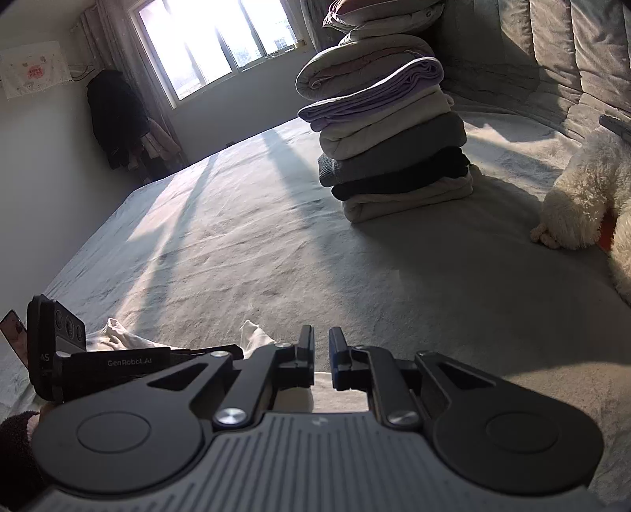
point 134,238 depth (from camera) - 85.2cm
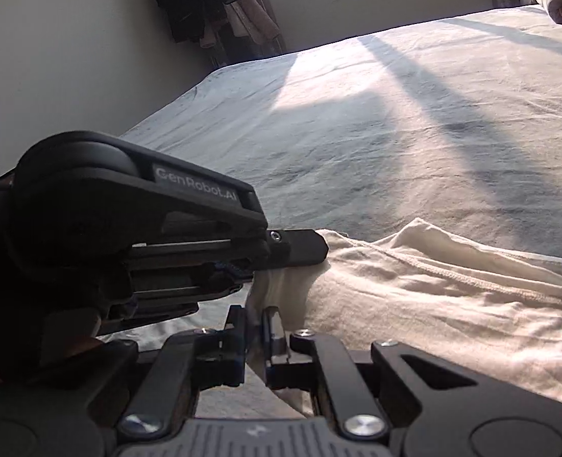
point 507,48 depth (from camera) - 61.5cm
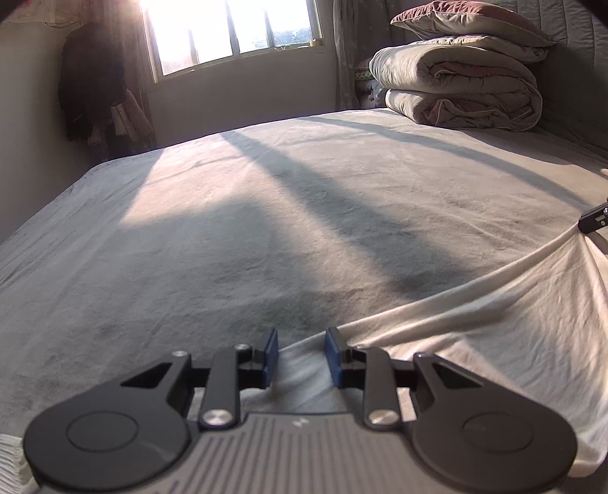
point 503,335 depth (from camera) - 13.9cm
